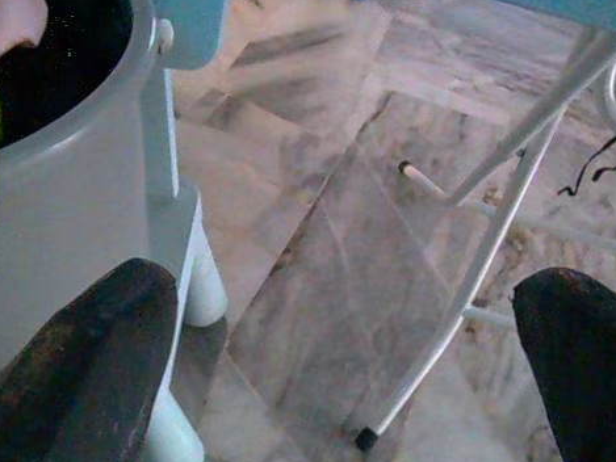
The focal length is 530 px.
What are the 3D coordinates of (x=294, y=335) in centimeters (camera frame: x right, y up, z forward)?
(-2.0, -16.7, 83.8)

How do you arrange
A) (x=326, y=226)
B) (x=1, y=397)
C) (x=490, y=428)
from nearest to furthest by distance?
(x=1, y=397), (x=490, y=428), (x=326, y=226)

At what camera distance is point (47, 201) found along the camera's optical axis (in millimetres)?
276

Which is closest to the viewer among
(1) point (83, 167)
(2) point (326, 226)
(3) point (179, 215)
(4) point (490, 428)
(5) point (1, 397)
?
(5) point (1, 397)

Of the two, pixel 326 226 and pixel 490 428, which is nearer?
pixel 490 428

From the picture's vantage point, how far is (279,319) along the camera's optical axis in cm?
85.0

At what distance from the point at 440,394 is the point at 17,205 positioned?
69.8 cm

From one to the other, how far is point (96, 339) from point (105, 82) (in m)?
0.25

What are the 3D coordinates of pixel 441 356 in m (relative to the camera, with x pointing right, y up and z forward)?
(0.216, -0.202, 0.843)

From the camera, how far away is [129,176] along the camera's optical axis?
0.35m

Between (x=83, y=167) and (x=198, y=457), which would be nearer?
(x=83, y=167)

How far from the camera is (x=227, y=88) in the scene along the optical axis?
3.853 feet

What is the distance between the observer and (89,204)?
31.0 cm

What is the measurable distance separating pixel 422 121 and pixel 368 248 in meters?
0.38

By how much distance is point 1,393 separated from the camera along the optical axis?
0.200 ft

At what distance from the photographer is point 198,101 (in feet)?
3.73

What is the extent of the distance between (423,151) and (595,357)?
107.9 cm

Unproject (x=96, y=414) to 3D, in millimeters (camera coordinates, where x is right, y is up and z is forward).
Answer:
(-26, -23, 65)

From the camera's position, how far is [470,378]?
0.83m

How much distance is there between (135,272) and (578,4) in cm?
15.4

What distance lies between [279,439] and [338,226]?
0.40 meters

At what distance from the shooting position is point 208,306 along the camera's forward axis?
796mm

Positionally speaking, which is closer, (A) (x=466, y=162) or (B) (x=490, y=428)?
(B) (x=490, y=428)
